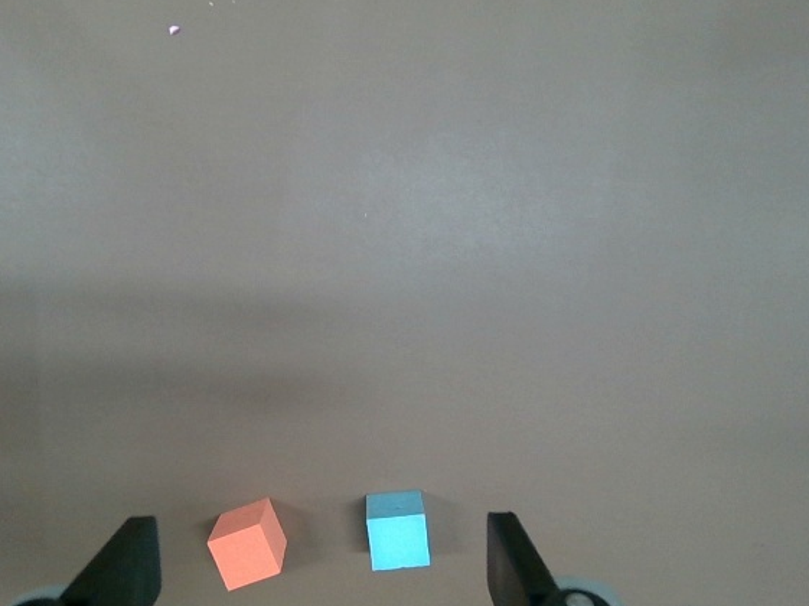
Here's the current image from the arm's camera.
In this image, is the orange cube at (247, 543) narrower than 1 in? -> No.
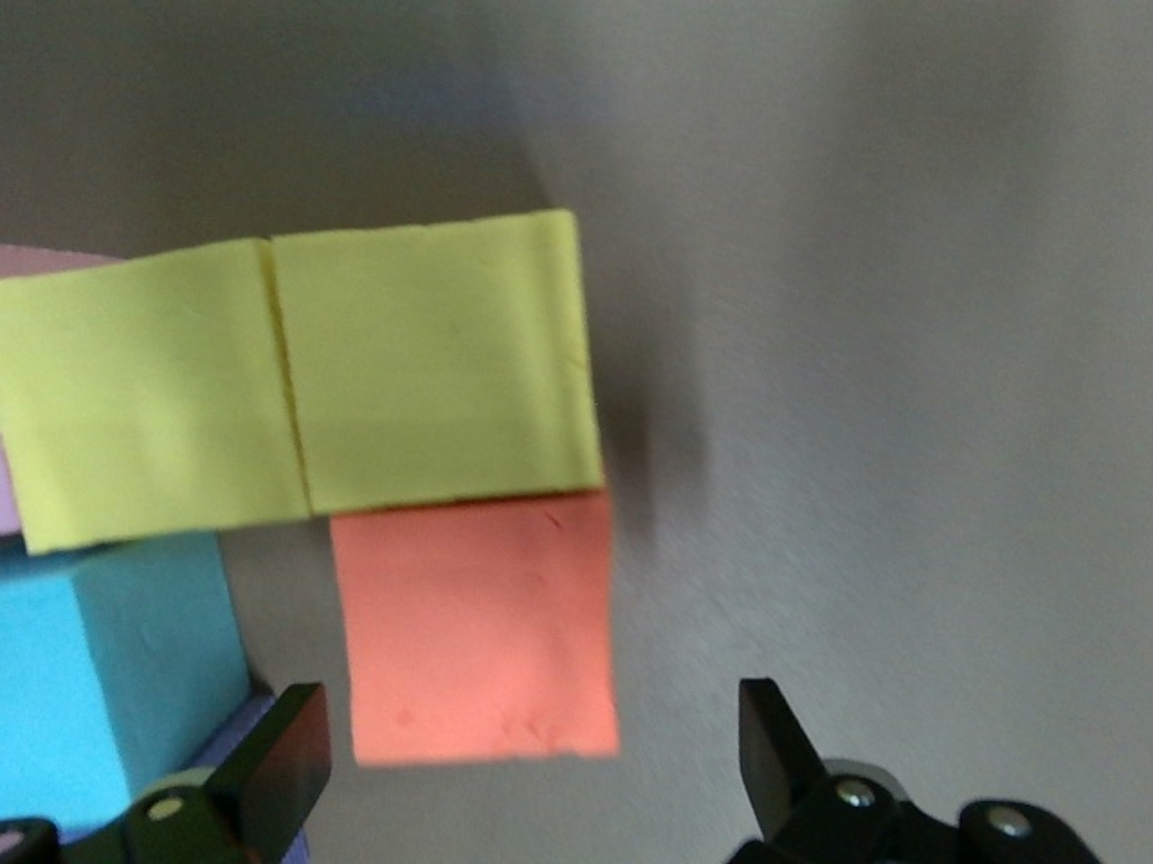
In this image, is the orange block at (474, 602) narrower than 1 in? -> No.
